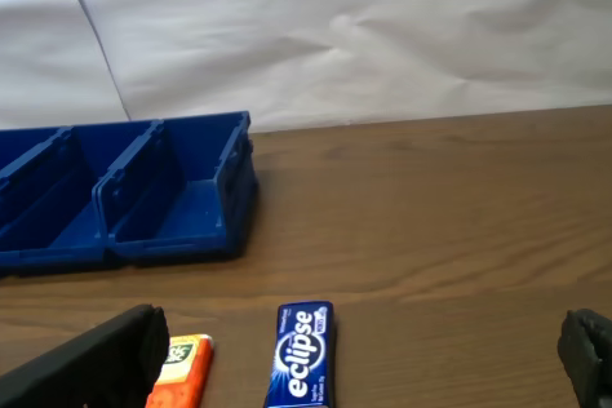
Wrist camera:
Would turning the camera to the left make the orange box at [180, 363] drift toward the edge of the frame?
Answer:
No
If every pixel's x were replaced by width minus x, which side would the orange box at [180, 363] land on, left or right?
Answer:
Right
